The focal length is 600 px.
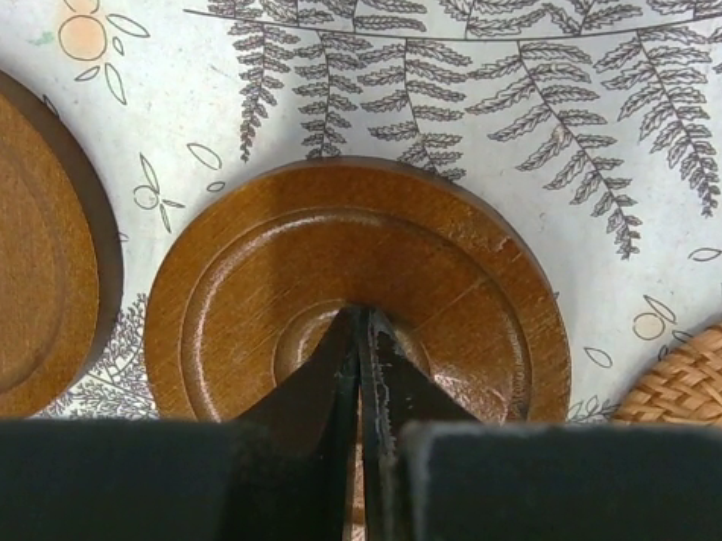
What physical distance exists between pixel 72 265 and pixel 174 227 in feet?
0.09

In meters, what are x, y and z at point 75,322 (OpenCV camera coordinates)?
(-0.076, 0.014, 0.158)

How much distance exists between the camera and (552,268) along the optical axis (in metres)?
0.14

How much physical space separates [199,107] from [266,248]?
1.53 inches

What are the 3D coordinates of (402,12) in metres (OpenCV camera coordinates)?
(0.009, -0.057, 0.130)

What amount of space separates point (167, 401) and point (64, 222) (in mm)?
55

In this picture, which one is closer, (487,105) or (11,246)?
(487,105)

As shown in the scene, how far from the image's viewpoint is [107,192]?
0.16 metres

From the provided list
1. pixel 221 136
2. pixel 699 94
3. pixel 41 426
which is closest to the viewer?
pixel 41 426

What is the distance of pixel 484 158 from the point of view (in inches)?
5.43

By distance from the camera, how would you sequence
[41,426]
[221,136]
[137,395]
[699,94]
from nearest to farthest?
[41,426], [699,94], [221,136], [137,395]

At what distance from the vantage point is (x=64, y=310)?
15.8 cm

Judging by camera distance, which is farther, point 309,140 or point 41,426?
point 309,140

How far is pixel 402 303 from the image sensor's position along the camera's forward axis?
0.14 metres

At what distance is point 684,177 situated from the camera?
132mm

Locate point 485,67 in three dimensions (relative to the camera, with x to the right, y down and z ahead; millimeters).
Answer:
(28, -45, 131)

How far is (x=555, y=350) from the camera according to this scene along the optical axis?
0.14 m

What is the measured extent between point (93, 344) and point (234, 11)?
94 millimetres

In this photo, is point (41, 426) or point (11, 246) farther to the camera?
point (11, 246)

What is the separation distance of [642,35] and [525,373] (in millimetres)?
80

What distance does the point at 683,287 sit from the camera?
14.0cm

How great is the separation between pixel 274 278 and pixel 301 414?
2.70 inches

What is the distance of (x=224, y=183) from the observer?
0.15 meters
